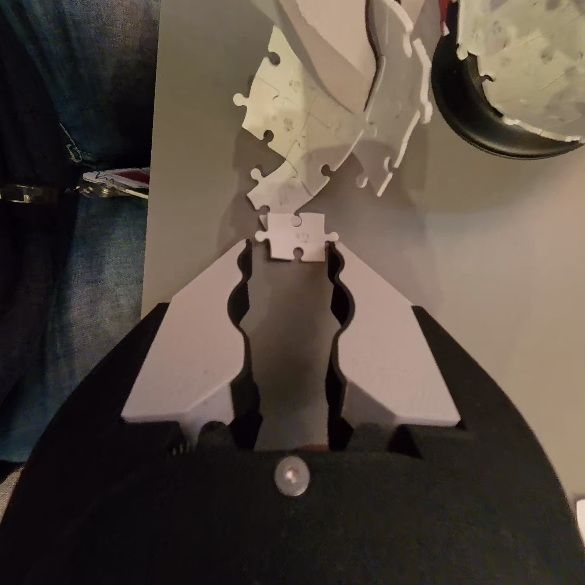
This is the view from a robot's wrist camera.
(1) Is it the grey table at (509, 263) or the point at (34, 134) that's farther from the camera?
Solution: the point at (34, 134)
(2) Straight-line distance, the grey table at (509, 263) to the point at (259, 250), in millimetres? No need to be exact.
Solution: roughly 127 millimetres
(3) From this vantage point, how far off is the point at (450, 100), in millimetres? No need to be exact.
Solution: roughly 144 millimetres
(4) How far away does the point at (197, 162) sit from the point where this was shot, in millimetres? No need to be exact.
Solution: roughly 162 millimetres
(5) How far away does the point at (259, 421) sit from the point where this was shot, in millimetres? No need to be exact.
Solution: roughly 159 millimetres
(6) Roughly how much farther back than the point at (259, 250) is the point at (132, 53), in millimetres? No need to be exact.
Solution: roughly 67 millimetres
